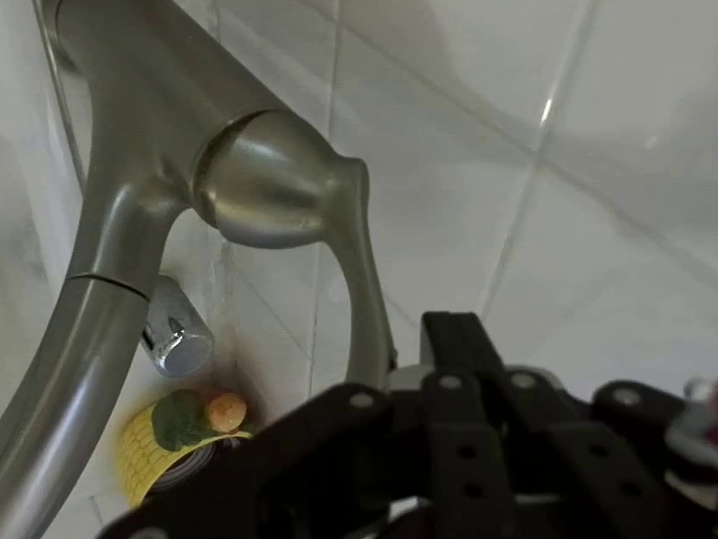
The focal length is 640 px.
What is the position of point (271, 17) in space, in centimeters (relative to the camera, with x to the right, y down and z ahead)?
(-4.2, -12.0, 30.2)

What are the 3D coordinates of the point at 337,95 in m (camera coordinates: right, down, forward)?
(-0.010, -0.077, 0.281)

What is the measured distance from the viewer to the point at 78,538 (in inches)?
23.49

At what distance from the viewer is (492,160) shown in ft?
0.72

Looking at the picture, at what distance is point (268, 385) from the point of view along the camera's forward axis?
495mm

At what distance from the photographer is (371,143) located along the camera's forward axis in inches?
10.77

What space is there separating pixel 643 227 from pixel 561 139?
0.116 feet

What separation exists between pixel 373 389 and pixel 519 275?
0.12m

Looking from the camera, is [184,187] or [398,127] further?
[398,127]

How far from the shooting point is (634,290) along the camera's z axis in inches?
7.59

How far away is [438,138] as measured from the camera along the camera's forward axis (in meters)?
0.24

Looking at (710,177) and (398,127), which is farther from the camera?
(398,127)

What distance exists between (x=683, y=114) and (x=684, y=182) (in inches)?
0.69

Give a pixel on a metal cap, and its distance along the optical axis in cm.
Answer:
(177, 332), 41.5 cm

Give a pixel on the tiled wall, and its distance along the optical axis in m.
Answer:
(650, 172), 0.175 m

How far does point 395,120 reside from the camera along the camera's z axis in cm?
25.5

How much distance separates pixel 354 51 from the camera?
26.0 centimetres

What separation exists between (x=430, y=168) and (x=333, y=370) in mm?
187

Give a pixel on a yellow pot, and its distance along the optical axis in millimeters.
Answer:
(157,450), 492 millimeters

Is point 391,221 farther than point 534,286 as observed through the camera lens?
Yes
